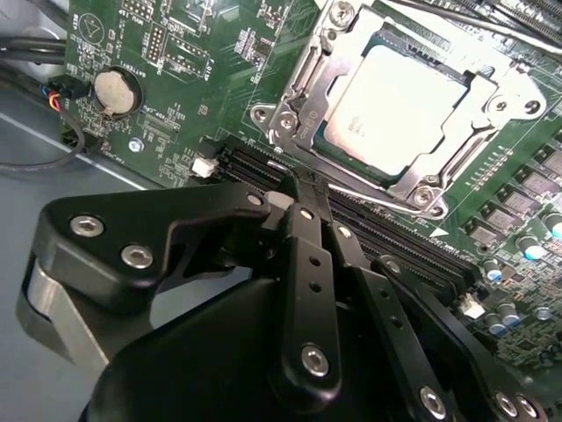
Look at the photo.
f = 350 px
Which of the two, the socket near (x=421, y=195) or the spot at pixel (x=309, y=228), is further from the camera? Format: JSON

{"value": "socket near (x=421, y=195)"}

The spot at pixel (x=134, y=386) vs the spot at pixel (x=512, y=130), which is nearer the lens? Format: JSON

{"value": "spot at pixel (x=134, y=386)"}

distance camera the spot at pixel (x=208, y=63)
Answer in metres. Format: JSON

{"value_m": 0.151}

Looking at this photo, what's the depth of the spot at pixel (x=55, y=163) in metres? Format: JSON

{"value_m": 0.161}

